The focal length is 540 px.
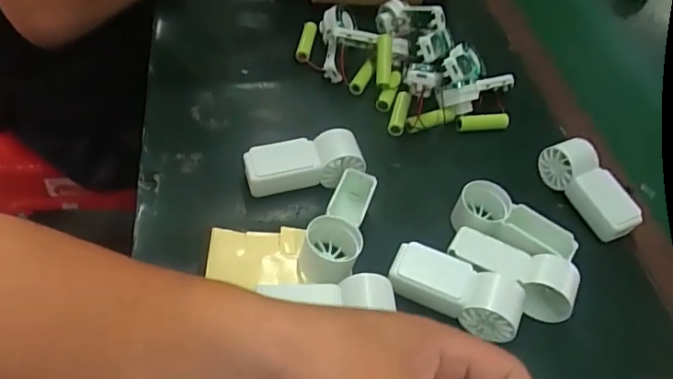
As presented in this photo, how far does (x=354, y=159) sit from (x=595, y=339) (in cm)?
23.0

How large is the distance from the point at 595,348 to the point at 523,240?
99mm

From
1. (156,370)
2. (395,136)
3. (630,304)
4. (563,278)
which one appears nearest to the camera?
(156,370)

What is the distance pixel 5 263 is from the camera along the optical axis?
0.901 ft

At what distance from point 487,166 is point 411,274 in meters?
0.172

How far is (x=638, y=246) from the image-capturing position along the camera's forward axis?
46.0cm

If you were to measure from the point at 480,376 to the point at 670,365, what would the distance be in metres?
0.244

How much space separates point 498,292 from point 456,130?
198 mm

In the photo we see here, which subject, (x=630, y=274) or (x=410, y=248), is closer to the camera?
(x=410, y=248)

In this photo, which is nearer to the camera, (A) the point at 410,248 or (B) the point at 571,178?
(A) the point at 410,248

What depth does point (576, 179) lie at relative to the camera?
0.466 m

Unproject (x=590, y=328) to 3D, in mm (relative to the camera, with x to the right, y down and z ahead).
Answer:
(196, 107, 417)

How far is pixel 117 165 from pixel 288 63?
0.305 meters

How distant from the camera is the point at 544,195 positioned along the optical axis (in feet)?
1.604

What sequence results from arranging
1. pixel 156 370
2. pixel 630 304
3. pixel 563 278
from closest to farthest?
pixel 156 370 < pixel 563 278 < pixel 630 304

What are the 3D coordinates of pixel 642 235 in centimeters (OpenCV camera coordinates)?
(26.4, 4.0, 46.7)

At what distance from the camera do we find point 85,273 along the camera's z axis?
279 millimetres

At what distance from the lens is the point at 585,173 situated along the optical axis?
1.533 feet

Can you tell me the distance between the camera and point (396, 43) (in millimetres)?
542

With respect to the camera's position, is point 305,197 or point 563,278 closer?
point 563,278

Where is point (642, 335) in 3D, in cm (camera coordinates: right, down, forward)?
(23.6, 11.3, 41.8)

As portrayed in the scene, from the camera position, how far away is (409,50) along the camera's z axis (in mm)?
538

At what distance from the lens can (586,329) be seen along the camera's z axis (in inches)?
16.39
